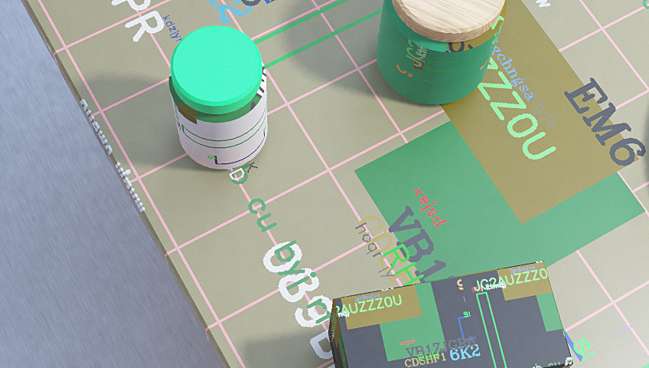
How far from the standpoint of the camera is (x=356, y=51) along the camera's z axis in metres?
0.802

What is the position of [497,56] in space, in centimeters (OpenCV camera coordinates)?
(12.4, -9.1, 80.4)

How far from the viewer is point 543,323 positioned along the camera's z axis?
64.9 cm

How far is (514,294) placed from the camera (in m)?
0.655

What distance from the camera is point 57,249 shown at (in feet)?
4.637

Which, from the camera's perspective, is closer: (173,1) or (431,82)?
(431,82)

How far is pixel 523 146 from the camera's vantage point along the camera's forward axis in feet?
2.550

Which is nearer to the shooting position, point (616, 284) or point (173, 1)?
point (616, 284)

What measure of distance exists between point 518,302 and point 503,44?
230mm

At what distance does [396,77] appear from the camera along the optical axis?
0.767m

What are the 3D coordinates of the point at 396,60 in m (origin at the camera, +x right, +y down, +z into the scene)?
(0.048, -0.083, 0.749)

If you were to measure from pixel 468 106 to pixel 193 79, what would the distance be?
8.30 inches

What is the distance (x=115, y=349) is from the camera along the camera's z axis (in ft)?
4.481

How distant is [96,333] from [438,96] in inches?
29.22

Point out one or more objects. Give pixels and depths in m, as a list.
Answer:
- jar [219, 96]: 0.676 m

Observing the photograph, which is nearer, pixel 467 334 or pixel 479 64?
pixel 467 334

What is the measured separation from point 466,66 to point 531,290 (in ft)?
0.536

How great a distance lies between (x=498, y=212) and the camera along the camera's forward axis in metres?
0.757
